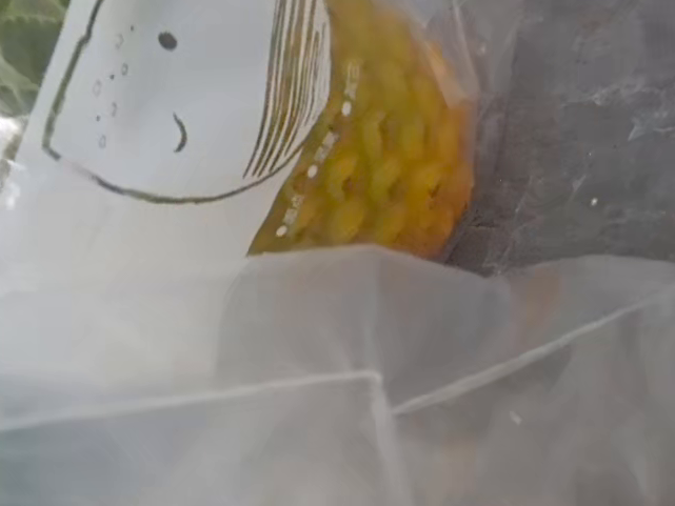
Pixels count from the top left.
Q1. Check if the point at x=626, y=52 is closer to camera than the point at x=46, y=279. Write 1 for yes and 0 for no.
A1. 0

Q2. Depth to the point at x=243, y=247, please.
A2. Its depth is about 7.7 inches.

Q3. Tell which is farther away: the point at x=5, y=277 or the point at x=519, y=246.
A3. The farther one is the point at x=519, y=246.

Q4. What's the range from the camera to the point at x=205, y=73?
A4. It's roughly 6.7 inches from the lens.

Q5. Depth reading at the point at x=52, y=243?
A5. Its depth is about 6.2 inches.

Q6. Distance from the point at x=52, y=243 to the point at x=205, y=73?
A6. I get 2.0 inches.

